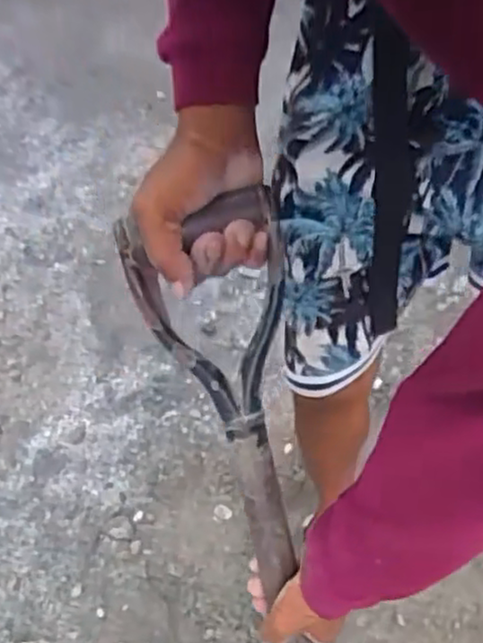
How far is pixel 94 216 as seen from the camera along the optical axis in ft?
5.45

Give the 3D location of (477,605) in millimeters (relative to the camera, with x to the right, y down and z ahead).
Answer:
(364, 437, 986)

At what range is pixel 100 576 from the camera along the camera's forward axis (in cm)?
104.6

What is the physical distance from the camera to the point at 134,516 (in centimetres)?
112.8

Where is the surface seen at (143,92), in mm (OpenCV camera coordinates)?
(-270, -584, 2017)

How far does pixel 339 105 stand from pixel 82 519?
0.84 meters

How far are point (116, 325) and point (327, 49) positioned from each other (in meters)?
0.94

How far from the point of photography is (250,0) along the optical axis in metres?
0.50

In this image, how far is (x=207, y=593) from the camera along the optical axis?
1.04m

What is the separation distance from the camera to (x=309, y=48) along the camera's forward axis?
593 mm

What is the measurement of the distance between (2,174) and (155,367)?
767 mm

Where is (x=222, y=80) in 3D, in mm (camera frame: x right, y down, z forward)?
(-14, -153, 506)

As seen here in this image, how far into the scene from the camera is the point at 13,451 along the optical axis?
50.30 inches

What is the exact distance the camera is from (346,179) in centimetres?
58.2

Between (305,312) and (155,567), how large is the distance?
2.000 feet

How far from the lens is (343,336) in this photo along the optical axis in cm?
67.0

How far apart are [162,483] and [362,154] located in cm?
76.2
